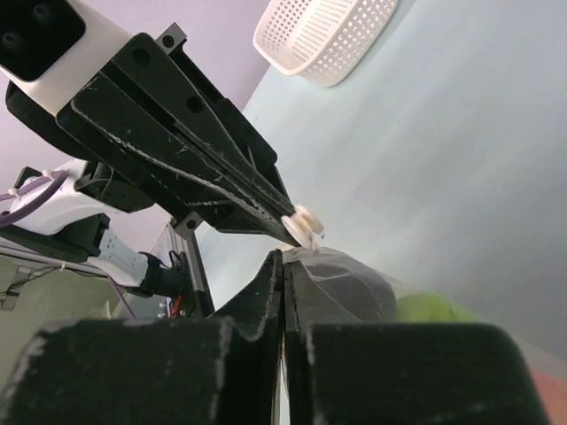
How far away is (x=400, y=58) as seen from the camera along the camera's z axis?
1.686 feet

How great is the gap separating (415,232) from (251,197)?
0.28 m

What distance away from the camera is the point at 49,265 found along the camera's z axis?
1083 millimetres

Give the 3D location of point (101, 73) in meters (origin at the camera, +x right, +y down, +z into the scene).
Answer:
(-0.089, -0.067, 0.164)

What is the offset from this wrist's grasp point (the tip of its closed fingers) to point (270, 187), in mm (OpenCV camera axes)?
(-7, -30, 15)

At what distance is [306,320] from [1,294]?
56.26 inches

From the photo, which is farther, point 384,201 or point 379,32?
point 379,32

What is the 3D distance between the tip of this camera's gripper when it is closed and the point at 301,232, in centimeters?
1.5

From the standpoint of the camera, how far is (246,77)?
91.5 centimetres

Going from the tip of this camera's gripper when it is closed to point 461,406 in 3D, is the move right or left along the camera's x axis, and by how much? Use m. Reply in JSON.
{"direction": "right", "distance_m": 0.016}

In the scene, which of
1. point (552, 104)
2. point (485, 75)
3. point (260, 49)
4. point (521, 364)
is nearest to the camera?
point (521, 364)

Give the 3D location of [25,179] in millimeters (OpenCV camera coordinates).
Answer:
(-351, -48, 458)

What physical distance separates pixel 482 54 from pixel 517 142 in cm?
13.7

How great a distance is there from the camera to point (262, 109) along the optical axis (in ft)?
2.76

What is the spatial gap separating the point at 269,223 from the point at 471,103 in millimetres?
339

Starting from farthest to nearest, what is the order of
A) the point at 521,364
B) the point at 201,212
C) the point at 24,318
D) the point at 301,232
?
the point at 24,318
the point at 201,212
the point at 301,232
the point at 521,364

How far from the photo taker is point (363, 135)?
1.702 ft

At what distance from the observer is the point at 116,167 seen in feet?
0.62

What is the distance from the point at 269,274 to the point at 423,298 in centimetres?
28.2

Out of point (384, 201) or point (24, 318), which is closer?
point (384, 201)

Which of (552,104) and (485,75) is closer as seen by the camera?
(552,104)

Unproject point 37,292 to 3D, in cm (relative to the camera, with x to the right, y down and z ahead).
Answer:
(-91.5, 28.4, 125.3)

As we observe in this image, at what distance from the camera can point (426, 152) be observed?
41.8 cm

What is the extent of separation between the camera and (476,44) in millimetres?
417

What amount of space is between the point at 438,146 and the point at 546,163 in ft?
0.38

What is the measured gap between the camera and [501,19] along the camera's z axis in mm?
401

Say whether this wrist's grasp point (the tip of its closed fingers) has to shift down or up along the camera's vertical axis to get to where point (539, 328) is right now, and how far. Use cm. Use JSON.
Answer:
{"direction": "down", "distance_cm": 7.4}
